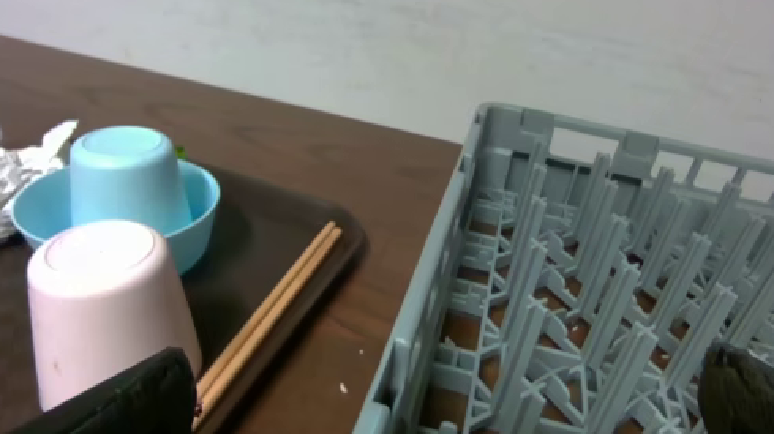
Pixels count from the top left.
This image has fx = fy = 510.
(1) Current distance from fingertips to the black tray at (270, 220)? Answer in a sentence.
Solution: From the end effector fingertips to the black tray at (270, 220) it is 35.0 centimeters.
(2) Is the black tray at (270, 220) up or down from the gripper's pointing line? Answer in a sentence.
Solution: To aim directly at the black tray at (270, 220), the end effector must shift, in its own frame, down.
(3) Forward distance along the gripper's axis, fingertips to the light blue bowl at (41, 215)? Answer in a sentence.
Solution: The gripper's remaining advance to be level with the light blue bowl at (41, 215) is 20.9 centimeters.
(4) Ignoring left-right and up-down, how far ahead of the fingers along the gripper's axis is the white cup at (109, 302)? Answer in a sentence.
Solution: The forward offset of the white cup at (109, 302) from the gripper's fingertips along the tool axis is 10.4 centimeters.
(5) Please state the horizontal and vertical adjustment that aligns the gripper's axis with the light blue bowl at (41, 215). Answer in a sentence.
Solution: The in-plane displacement from the gripper axis to the light blue bowl at (41, 215) amounts to 24.5 centimeters to the left and 6.5 centimeters down.
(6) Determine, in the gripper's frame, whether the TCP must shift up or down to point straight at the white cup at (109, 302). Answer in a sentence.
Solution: In the end effector's frame, pointing straight at the white cup at (109, 302) requires the gripper to move down.
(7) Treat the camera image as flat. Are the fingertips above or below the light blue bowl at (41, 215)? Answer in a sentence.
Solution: The fingertips appear below the light blue bowl at (41, 215) in the camera image.
